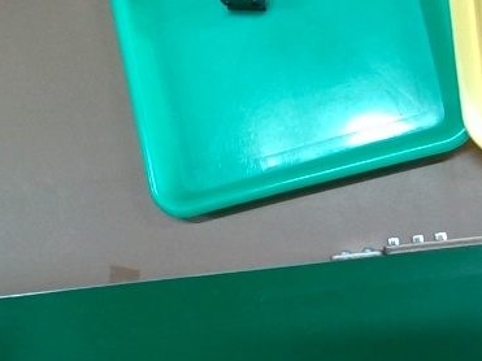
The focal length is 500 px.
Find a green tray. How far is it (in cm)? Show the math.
Pixel: (324, 87)
Edge pixels: (128, 80), (451, 38)
Span in the image = sqrt((451 - 128)^2 + (80 - 38)^2) = 326 px
Physical span: about 24.6 cm
Distance = focal length * physical span / span in the image = 500 * 24.6 / 326 = 37.7 cm
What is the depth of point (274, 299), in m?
0.331
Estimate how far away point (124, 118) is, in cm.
43.4
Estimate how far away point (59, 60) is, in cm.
44.9
